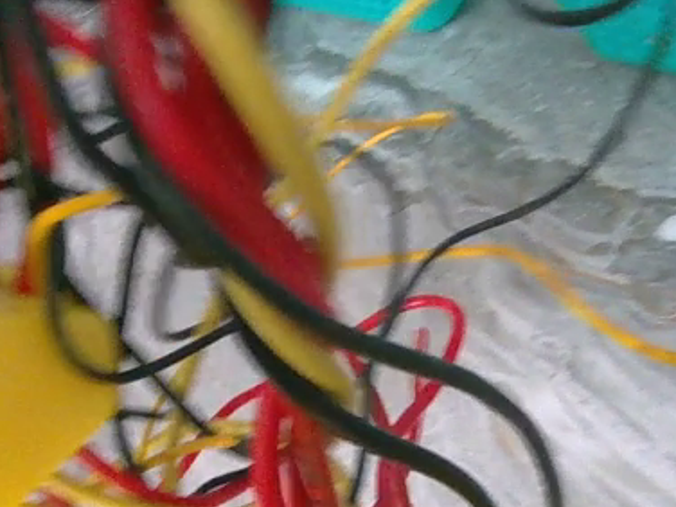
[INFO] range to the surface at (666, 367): 256 mm
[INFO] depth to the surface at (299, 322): 65 mm
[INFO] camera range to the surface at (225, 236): 65 mm
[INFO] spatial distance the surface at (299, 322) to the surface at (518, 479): 225 mm
